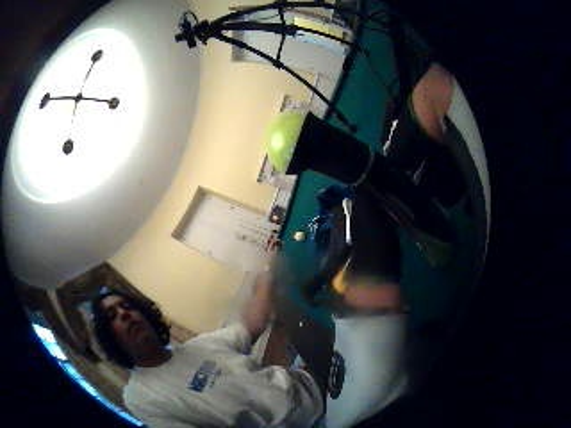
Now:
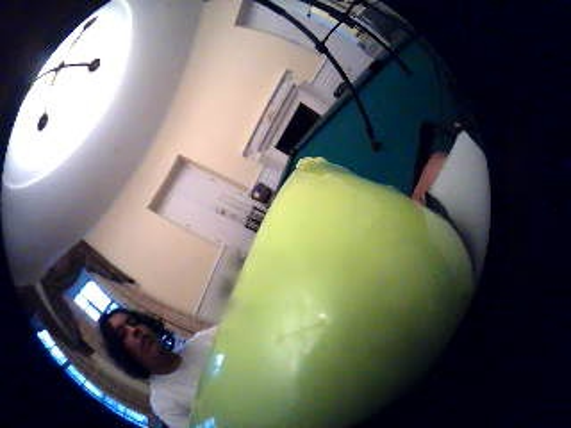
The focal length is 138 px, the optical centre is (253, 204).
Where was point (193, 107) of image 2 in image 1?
[208, 143]
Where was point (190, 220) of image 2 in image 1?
[211, 247]
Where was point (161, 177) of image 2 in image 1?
[183, 208]
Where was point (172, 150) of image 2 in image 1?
[193, 183]
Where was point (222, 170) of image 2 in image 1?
[239, 197]
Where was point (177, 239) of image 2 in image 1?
[199, 265]
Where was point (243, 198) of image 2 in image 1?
[262, 223]
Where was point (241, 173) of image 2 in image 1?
[258, 199]
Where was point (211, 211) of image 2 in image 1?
[232, 237]
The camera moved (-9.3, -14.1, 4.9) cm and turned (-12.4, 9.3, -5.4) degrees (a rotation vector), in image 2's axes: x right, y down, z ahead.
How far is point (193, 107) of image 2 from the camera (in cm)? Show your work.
In image 1: (208, 143)
Lens distortion: too large to triangulate
Depth by eye ≈ 263.8 cm
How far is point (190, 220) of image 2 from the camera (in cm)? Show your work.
In image 1: (211, 247)
Lens distortion: small
Corrected for the turn = (211, 247) rotated by (12.4, -9.3, 5.4) degrees = (185, 212)
Shift in y = 212 - 220 = -8 px, too small to triangulate
Depth by eye ≈ 303.0 cm
